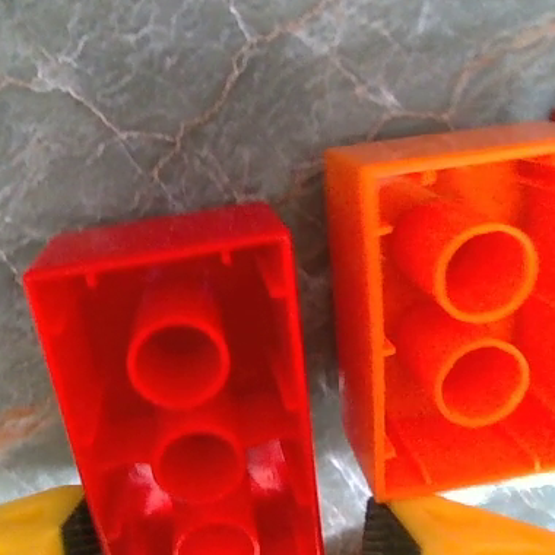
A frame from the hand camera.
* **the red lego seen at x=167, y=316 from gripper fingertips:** 4 centimetres
